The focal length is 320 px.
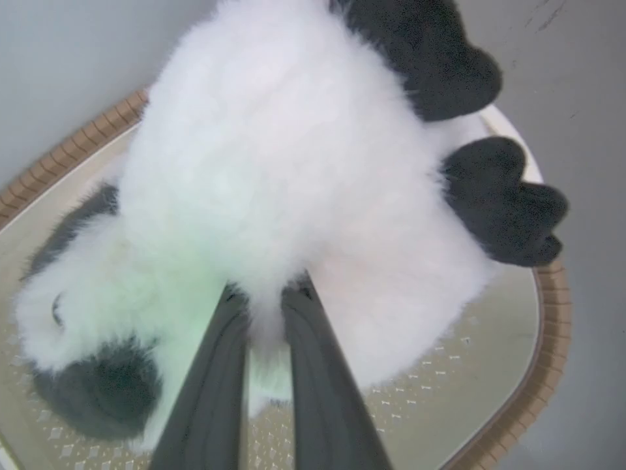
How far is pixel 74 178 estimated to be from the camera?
0.161 m

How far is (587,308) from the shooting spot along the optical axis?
1.150 feet

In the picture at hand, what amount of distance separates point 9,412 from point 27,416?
1.0cm

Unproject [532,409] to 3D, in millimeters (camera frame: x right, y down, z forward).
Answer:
(107, 86, 169)

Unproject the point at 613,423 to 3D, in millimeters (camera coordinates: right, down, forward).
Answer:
(294, 186, 339)

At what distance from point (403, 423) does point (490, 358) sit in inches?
2.50

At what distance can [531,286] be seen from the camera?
0.185 m

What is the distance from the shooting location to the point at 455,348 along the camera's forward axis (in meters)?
0.214

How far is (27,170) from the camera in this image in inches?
5.93

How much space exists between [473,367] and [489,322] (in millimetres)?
28

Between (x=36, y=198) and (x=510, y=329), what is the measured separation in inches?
10.87

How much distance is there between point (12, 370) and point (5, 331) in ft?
0.077

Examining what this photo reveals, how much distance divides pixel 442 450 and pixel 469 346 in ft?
0.200

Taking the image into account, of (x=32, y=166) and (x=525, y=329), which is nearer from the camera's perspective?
(x=32, y=166)

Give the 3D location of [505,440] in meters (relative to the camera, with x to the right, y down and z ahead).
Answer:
(0.092, 0.099, 0.165)

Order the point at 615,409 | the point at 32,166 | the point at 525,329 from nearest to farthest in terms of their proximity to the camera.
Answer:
the point at 32,166, the point at 525,329, the point at 615,409

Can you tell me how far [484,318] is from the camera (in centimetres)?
20.6

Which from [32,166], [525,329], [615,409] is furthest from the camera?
[615,409]

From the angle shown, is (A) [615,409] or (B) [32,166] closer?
(B) [32,166]

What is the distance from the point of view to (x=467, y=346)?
209 millimetres

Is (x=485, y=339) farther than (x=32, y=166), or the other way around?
(x=485, y=339)

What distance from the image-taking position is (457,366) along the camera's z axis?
0.207m

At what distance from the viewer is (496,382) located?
7.38 inches
